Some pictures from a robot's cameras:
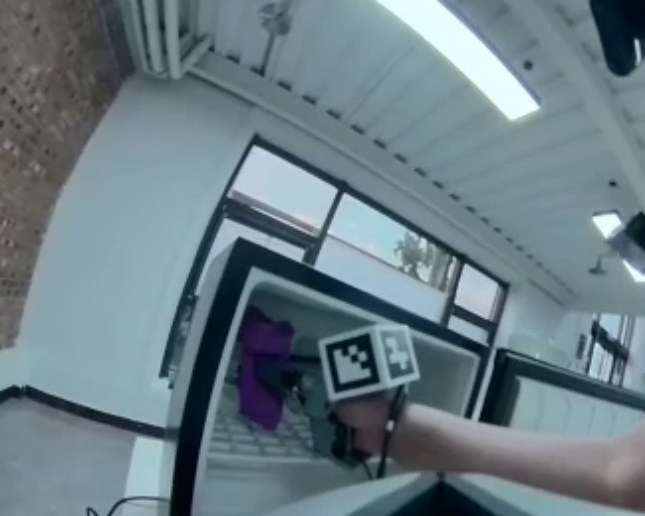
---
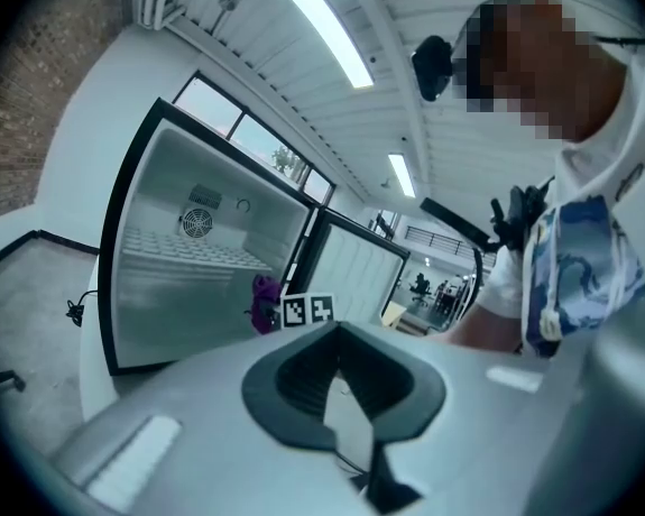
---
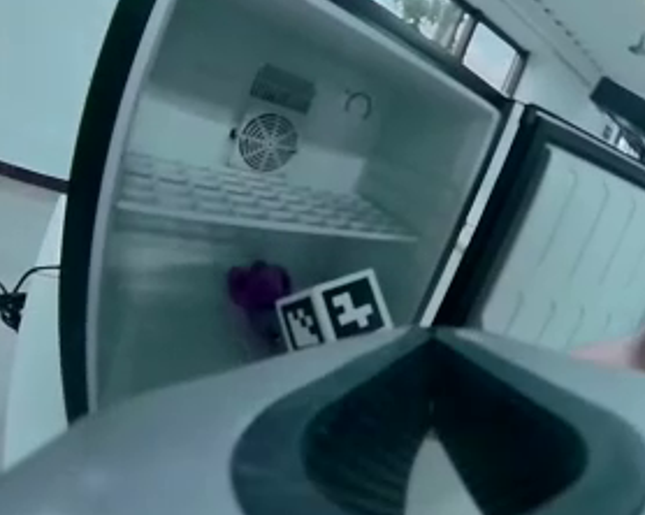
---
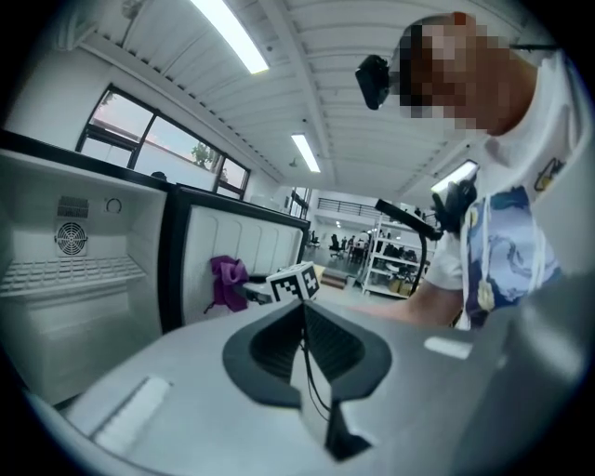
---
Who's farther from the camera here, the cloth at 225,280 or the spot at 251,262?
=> The spot at 251,262.
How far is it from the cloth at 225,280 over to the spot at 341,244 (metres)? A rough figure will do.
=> Approximately 4.2 meters.
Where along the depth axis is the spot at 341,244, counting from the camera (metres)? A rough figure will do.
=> Approximately 4.2 meters.
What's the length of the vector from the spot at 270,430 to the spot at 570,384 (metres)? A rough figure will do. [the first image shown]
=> Approximately 0.5 meters.
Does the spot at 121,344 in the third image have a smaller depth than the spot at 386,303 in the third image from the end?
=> Yes.
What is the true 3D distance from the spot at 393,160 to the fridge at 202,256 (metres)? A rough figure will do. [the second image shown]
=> Approximately 2.2 meters.
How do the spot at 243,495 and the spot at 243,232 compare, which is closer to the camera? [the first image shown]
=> The spot at 243,495.
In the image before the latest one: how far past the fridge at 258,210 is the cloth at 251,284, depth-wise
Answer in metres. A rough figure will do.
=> Approximately 0.1 meters.
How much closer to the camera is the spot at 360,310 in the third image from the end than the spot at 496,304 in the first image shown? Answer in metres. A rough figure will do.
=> 2.8 meters.
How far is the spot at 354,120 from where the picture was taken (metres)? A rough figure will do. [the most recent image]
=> Approximately 1.5 meters.
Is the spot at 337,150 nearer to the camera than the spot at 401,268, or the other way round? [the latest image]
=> The spot at 337,150.
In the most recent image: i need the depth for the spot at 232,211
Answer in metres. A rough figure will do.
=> Approximately 0.3 meters.
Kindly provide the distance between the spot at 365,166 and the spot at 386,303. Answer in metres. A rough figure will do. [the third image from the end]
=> Approximately 3.1 meters.
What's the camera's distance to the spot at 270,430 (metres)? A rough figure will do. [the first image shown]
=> Approximately 0.4 meters.
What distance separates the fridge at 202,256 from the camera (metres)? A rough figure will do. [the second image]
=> Approximately 0.3 meters.
